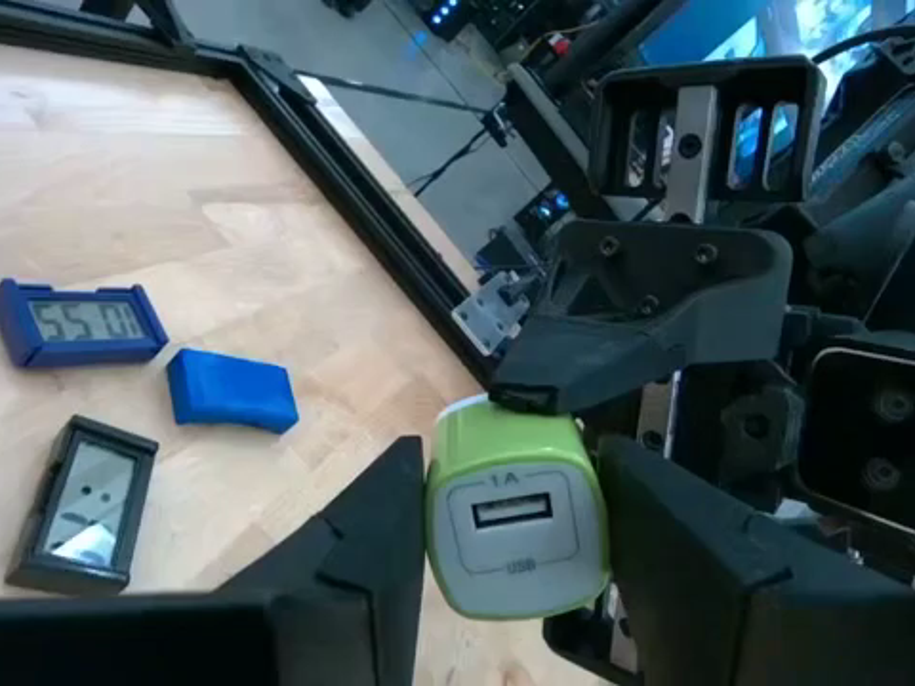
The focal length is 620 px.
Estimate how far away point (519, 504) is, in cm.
9.3
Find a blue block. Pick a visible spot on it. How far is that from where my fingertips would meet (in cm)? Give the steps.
Where the fingertips would meet: pixel (508, 457), depth ≈ 11.0 cm
Blue block: pixel (227, 389), depth ≈ 30.0 cm
Ahead = object depth − fingertip depth = 30.0 − 11.0 = 19.0 cm
Right of the fingertips ≈ -11.9 cm
Down from the fingertips ≈ 0.0 cm
Distance = √(ahead² + right² + down²) = √(19.0² + (-11.9)² + 0.0²) = 22.4 cm
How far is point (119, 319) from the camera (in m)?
0.281
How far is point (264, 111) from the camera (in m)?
0.531
